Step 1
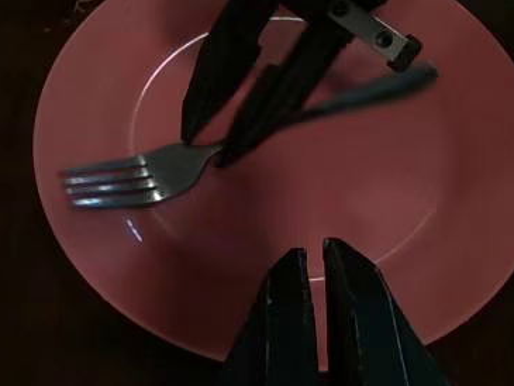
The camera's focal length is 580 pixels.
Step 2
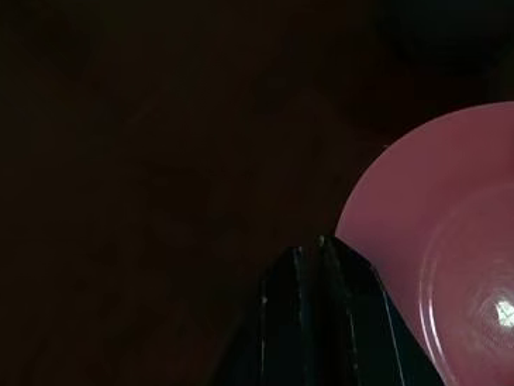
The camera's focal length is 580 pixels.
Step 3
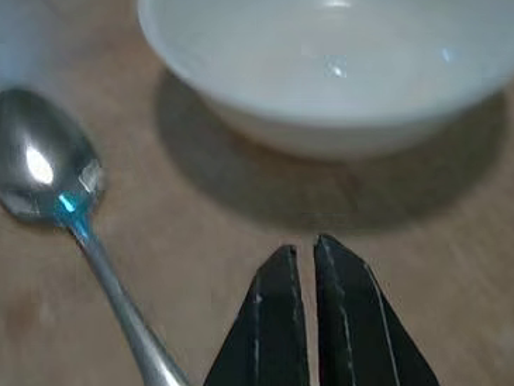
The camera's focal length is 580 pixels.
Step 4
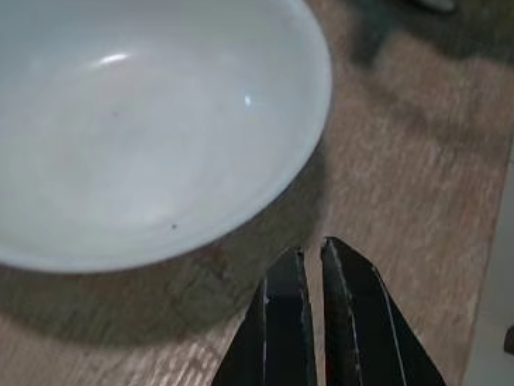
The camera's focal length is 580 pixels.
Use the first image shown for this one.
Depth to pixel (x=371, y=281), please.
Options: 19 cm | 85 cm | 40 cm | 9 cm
9 cm

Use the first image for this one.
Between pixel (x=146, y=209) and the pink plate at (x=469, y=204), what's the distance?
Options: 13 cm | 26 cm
13 cm

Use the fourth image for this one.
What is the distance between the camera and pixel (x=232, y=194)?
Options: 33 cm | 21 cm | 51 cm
21 cm

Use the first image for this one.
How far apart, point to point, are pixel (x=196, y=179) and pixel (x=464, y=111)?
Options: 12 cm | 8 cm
12 cm

